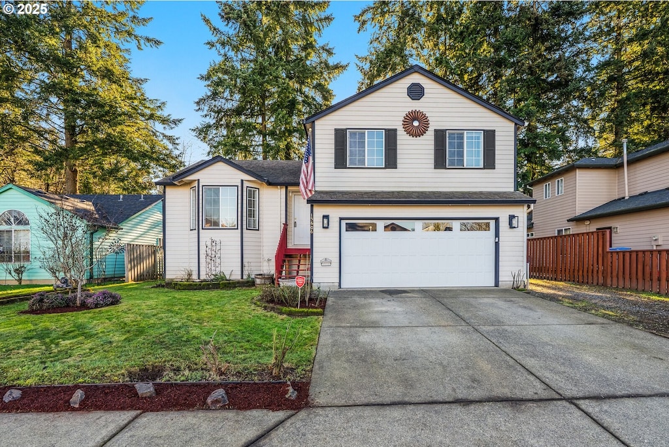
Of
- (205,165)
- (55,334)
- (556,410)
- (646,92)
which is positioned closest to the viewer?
(556,410)

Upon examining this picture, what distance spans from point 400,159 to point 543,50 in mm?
16370

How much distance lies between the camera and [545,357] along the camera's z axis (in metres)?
4.26

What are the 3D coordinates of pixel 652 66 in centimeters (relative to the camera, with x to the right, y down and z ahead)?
(1847, -909, 1830)

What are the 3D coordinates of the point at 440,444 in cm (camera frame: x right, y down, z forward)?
(85, 176, 252)

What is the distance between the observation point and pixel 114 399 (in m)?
3.20

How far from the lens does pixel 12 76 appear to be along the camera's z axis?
16969mm

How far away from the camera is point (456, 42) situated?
2091 centimetres

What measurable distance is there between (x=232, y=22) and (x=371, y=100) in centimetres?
1548

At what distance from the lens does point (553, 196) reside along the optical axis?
1723cm

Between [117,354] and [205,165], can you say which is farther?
[205,165]

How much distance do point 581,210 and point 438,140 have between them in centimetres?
1005

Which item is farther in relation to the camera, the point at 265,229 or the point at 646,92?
the point at 646,92

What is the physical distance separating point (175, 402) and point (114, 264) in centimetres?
1330

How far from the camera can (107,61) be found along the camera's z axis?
65.0 feet

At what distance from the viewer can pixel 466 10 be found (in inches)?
834

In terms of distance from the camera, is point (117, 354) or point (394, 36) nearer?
point (117, 354)

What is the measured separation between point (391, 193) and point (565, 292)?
233 inches

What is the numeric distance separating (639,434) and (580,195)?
627 inches

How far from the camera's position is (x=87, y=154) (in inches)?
741

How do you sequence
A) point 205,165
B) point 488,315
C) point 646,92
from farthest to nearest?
point 646,92 > point 205,165 > point 488,315

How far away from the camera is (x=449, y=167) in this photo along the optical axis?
1026 centimetres

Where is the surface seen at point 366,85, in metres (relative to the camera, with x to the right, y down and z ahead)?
(2.41, -10.50, 23.92)
